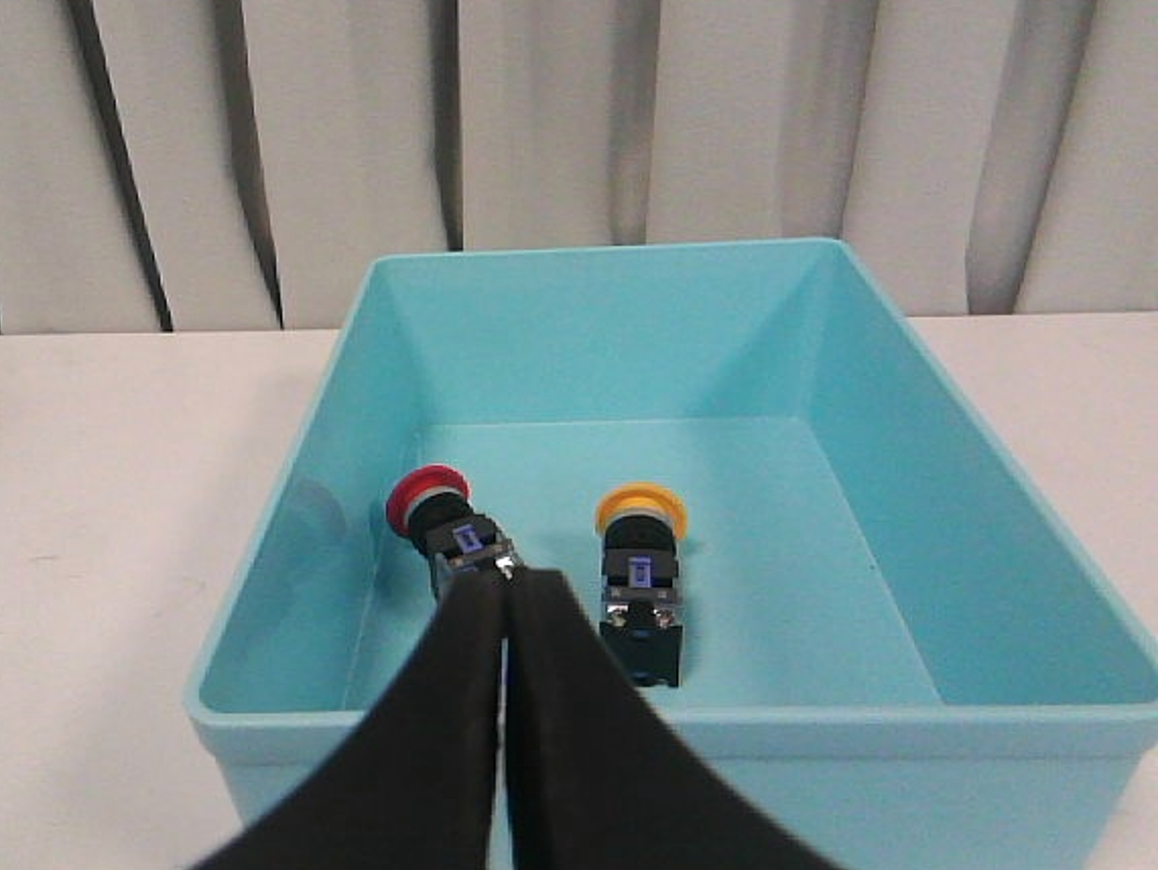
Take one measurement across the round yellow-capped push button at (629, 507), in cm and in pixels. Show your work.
Actual size ≈ 3.7 cm
Endpoints: (598, 506), (685, 511)
Apparent size = sqrt((685 - 598)^2 + (511 - 506)^2) = 87 px
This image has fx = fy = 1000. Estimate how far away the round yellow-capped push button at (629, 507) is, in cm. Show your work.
Depth = focal length * actual size / apparent size = 1000 * 3.7 / 87 = 42.5 cm
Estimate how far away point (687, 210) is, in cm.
63.1
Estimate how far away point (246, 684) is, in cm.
28.5
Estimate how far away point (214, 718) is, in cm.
25.0
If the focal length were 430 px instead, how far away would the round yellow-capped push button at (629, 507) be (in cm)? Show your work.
Depth = focal length * actual size / apparent size = 430 * 3.7 / 87 = 18.3 cm
